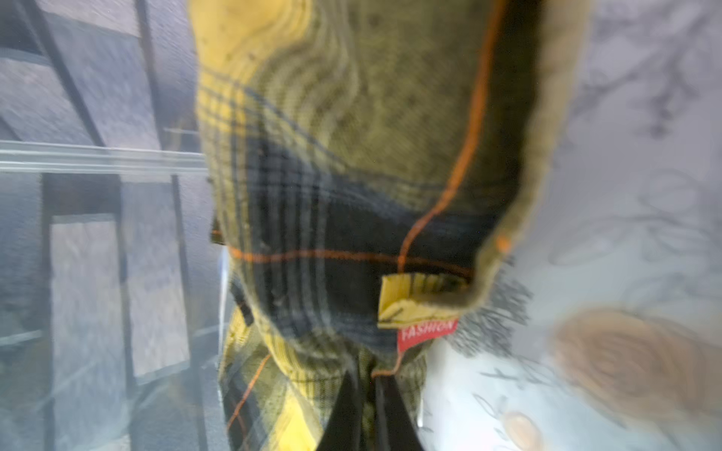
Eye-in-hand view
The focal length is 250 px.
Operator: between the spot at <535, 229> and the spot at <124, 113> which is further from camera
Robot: the spot at <124, 113>
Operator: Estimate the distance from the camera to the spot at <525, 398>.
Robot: 8.8 centimetres
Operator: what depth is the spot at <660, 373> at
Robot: 6.2 centimetres
